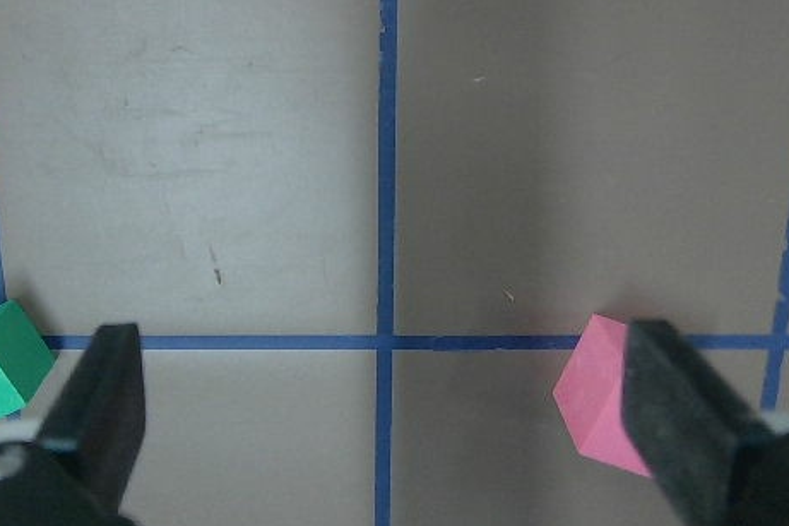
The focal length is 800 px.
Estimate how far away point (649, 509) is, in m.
0.517
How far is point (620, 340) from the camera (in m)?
0.456
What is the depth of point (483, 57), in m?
0.446
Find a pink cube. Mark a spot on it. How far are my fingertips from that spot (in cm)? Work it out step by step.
Where the fingertips would meet: pixel (381, 339), depth ≈ 15.9 cm
Pink cube: pixel (589, 386), depth ≈ 45.3 cm
Ahead = object depth - fingertip depth = 45.3 - 15.9 = 29.4 cm
Right of the fingertips ≈ 13.9 cm
Down from the fingertips ≈ 9.8 cm
Straight-line distance = √(ahead² + right² + down²) = √(29.4² + 13.9² + 9.8²) = 34.0 cm
